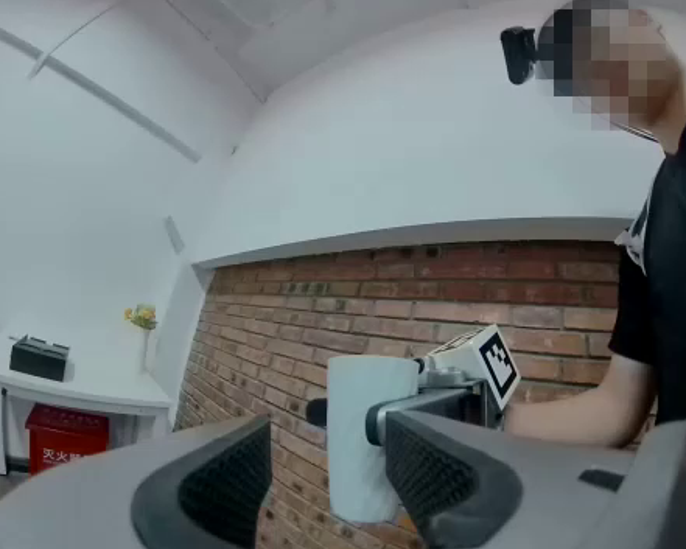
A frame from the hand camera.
Give me the depth of point [388, 198]. -> around 63.3 centimetres
Check which of point [231, 501] and point [506, 299] is farther from the camera. -> point [506, 299]
Could you tell me how far apart point [125, 374] and point [231, 501] really are? -> around 128.8 centimetres
is the camera less than 30 centimetres away from point [377, 241] -> no
